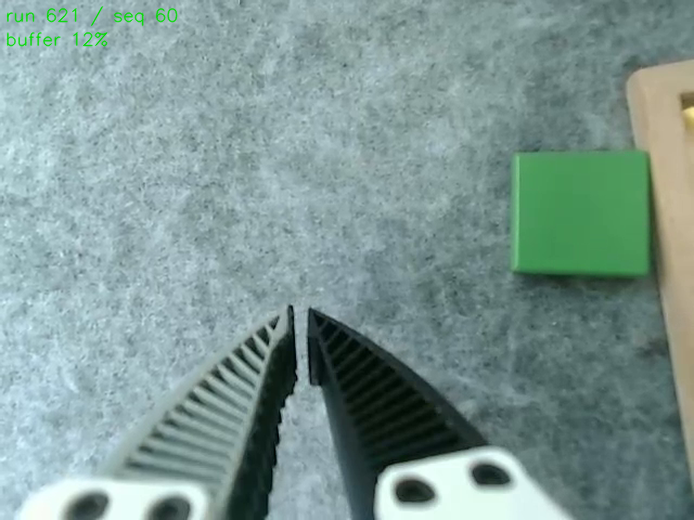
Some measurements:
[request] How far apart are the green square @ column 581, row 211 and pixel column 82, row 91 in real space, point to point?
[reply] 16.9 centimeters
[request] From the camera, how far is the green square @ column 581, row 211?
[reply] 13.0 centimeters
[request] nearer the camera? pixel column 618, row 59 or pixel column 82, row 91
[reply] pixel column 618, row 59
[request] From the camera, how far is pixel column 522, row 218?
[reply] 13.4 centimeters
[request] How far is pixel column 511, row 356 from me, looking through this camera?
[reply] 13.7 centimeters
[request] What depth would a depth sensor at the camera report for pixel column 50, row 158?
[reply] 17.5 centimeters
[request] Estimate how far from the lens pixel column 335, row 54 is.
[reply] 15.6 centimeters
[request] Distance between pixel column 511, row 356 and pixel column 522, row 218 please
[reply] 3.9 centimeters
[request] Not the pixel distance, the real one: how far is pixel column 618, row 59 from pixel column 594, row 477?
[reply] 11.5 centimeters
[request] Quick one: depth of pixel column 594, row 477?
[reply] 13.0 centimeters
